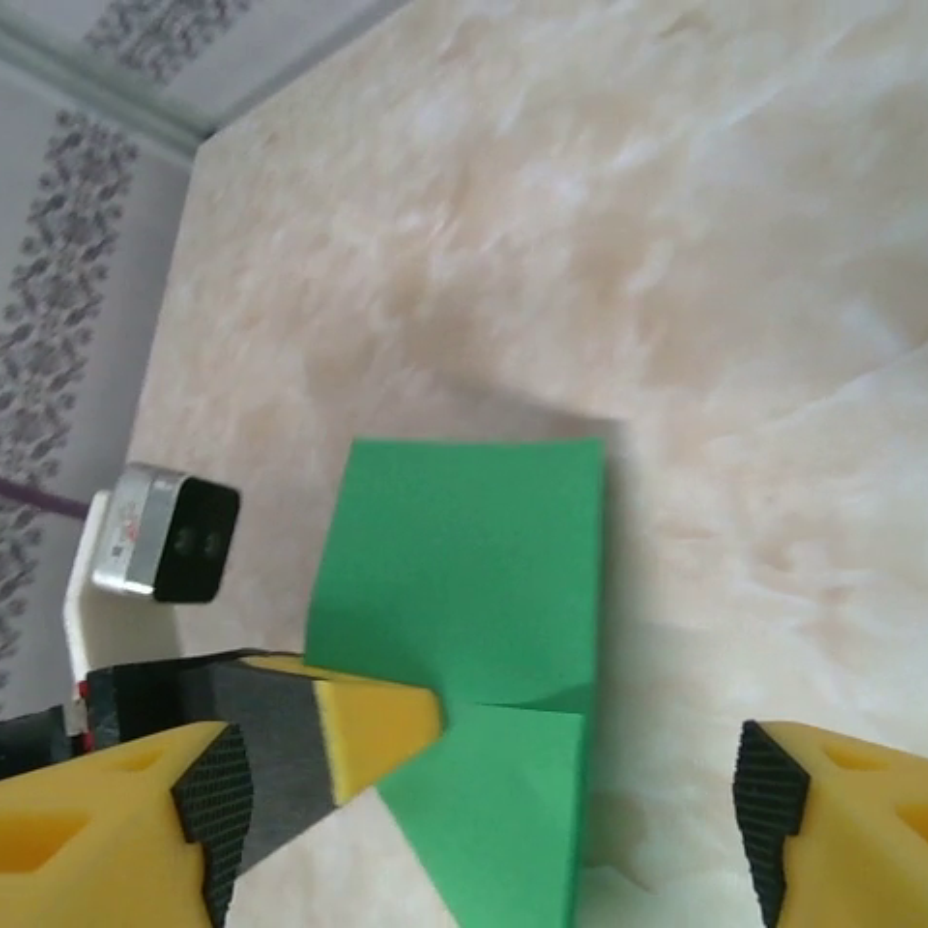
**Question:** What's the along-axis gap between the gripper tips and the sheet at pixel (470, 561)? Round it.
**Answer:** About 15 centimeters.

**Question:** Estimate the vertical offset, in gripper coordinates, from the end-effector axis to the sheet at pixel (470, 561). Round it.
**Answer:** Down: 7 centimeters.

